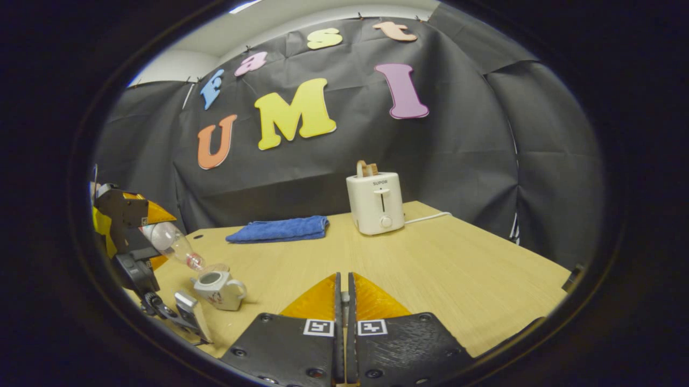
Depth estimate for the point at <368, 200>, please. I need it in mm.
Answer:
The camera is 439 mm from the point at <368, 200>.
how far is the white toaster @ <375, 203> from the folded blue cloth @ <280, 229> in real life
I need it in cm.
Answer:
~32.3 cm
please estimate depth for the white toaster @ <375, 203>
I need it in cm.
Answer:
It's about 43.9 cm away.
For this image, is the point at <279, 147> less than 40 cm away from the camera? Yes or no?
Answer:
no
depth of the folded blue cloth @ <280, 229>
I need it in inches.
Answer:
It's about 21.9 in away.
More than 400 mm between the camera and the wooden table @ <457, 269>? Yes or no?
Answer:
no
